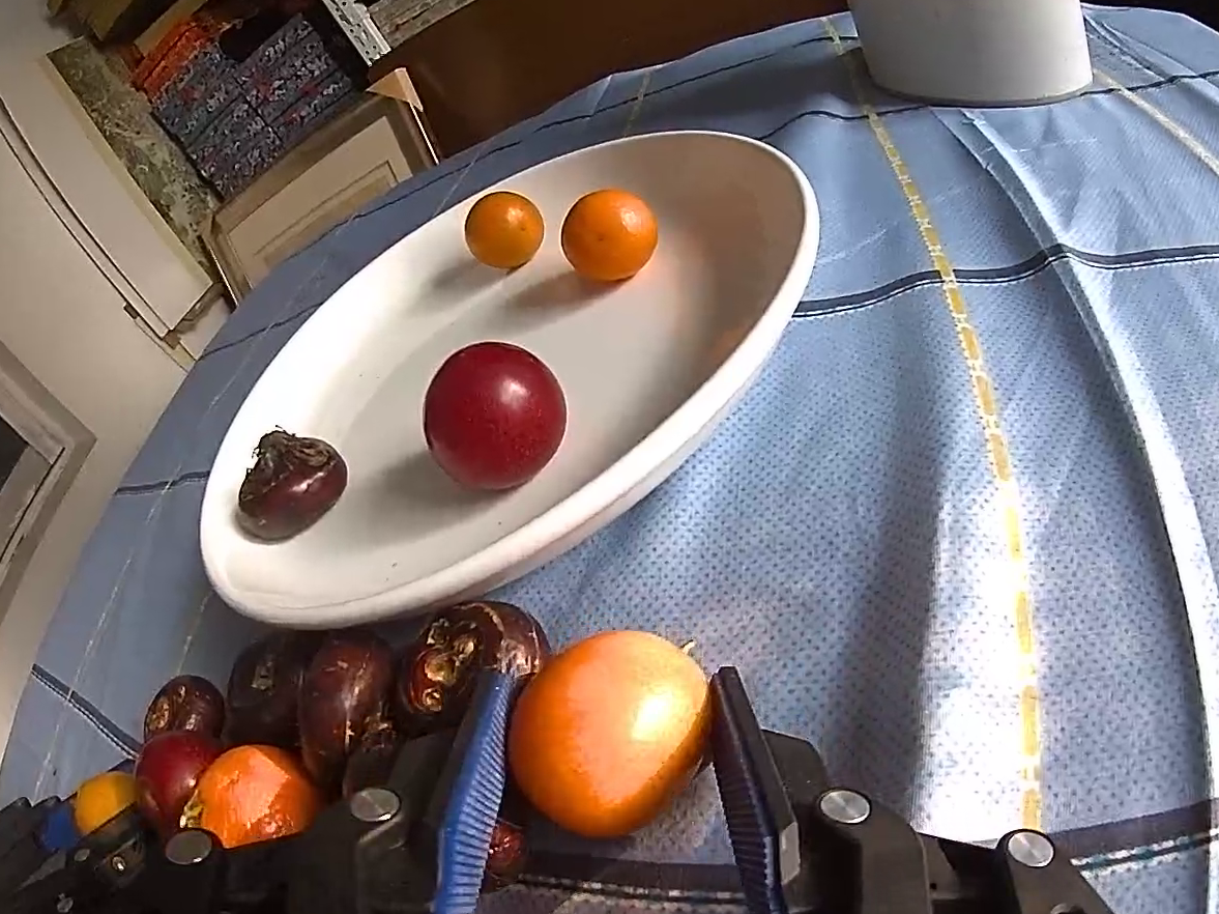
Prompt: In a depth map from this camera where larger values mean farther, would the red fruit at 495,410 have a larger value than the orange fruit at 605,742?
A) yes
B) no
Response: A) yes

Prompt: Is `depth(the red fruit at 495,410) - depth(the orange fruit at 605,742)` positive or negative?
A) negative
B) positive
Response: B) positive

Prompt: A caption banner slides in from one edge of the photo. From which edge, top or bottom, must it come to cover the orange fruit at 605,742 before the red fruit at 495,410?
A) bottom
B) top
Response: A) bottom

